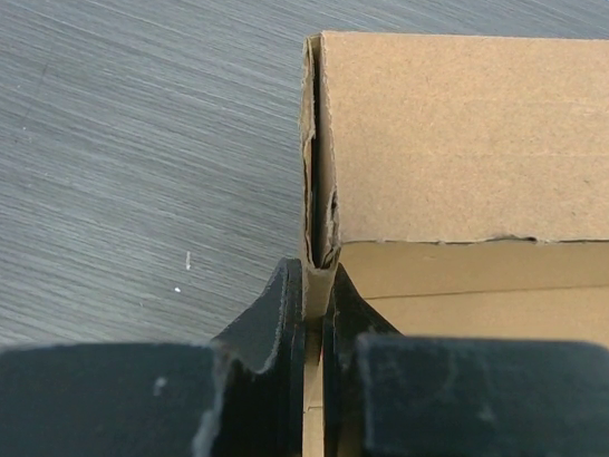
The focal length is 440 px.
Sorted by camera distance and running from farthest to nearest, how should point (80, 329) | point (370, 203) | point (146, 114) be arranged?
point (146, 114), point (80, 329), point (370, 203)

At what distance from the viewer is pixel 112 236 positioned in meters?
0.252

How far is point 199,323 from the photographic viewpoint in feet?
0.801

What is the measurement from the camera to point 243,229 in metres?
0.266

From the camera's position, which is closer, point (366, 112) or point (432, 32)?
point (366, 112)

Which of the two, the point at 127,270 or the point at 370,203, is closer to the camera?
the point at 370,203

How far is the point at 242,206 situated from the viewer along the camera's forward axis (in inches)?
10.67

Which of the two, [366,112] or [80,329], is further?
[80,329]

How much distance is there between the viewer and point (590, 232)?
0.365ft

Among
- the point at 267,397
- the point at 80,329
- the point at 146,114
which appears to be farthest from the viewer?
the point at 146,114

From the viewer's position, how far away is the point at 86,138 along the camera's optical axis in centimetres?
26.9

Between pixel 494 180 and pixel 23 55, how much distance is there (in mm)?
298

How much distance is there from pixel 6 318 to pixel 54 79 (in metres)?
0.148

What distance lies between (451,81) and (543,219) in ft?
0.163

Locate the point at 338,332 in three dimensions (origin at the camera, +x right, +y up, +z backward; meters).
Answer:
(0.007, -0.020, -0.086)

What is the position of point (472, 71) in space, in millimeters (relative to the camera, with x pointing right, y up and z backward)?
(52, 49, -133)

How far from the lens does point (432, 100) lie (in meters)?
0.127

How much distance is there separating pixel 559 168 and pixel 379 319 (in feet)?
0.232

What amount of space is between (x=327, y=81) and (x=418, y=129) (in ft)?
0.099

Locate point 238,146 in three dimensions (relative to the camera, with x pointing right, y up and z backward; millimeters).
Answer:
(-43, 53, -284)

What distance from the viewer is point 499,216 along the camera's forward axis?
0.111m

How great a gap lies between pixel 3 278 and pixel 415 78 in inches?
9.06

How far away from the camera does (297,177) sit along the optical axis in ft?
0.932
